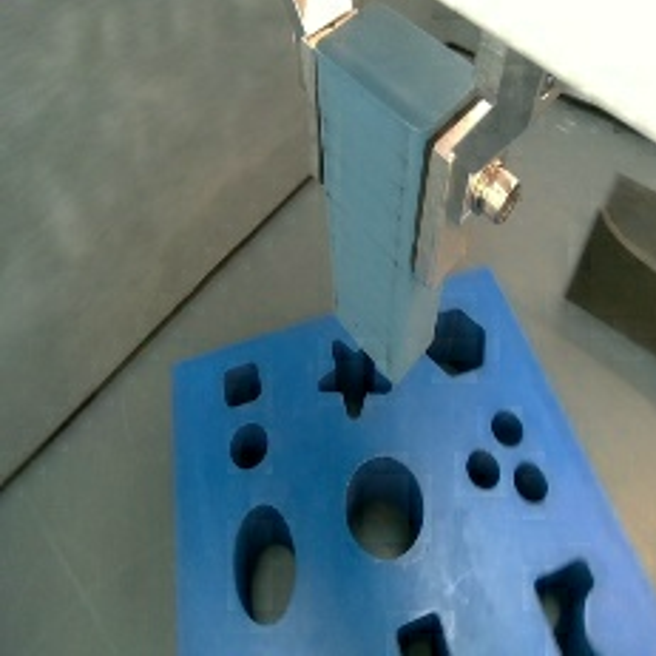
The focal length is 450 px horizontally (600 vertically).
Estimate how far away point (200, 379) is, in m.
0.284
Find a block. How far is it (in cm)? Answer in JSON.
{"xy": [455, 509], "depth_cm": 24.1}
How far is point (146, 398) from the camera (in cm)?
33.5
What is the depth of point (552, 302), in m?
0.379
